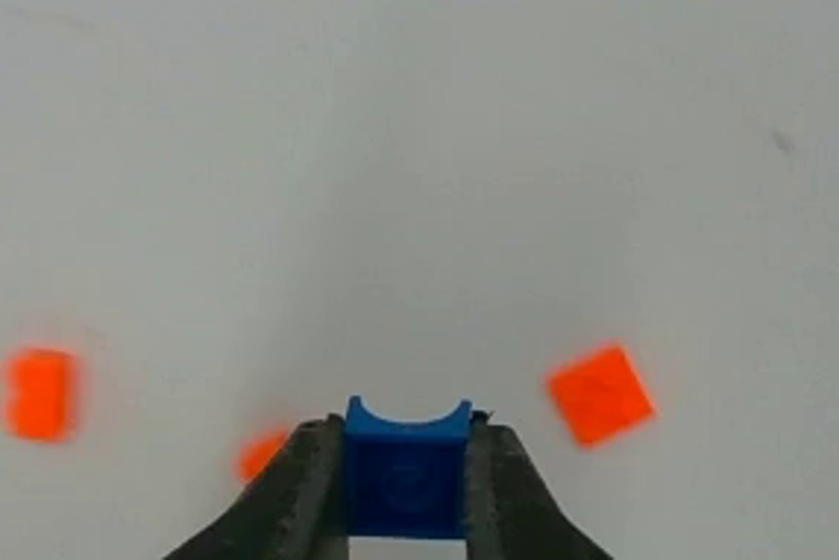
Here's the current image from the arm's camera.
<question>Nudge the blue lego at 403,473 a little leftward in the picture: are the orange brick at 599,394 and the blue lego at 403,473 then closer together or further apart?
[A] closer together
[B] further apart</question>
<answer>B</answer>
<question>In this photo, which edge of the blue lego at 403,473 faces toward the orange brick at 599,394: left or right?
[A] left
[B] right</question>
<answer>B</answer>
